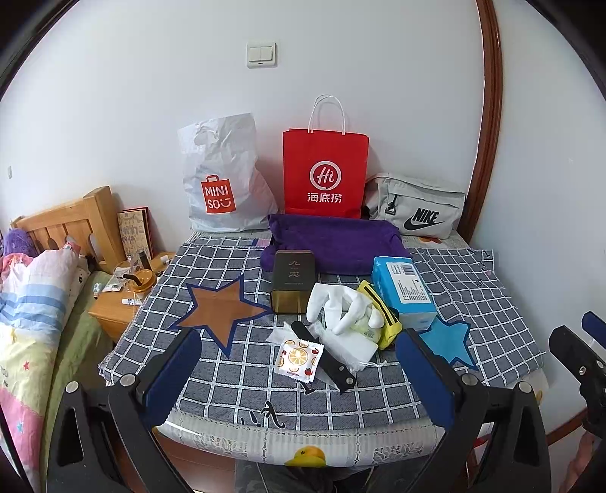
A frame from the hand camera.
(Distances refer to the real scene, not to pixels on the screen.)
Input: how far the spot at pixel [305, 418] from the spot at pixel [363, 459]
Output: 10.4 centimeters
Input: Estimate, in the real 3D scene, the distance from the spot at pixel [166, 227] to the spot at pixel [306, 94].
Output: 70.8 centimeters
Input: I'd like the distance from the camera to the spot at pixel [339, 317].
Output: 31.5 centimeters
Input: Camera distance of the spot at pixel [363, 459]?
Output: 22.1 centimeters
Input: Which has the lower depth value, the spot at pixel [306, 94] or the spot at pixel [305, 418]?
Output: the spot at pixel [305, 418]
Input: What distance is the spot at pixel [228, 105] from the camera at?
Output: 56.9 centimeters
Input: How far from the camera would you say the spot at pixel [166, 227] is?
Output: 81.8 centimeters
